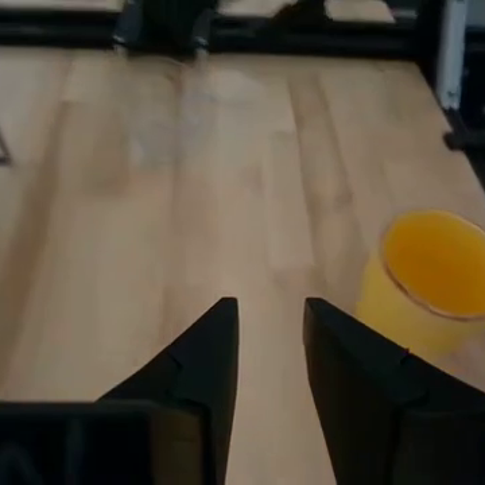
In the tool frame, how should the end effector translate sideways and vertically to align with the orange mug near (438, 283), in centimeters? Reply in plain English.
To line the gripper up with the orange mug near (438, 283) in its own frame, it should move 14.3 centimeters right and 8.5 centimeters down.
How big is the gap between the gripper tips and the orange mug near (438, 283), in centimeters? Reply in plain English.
The gap between the jaw tips and the orange mug near (438, 283) is about 26.7 centimeters.
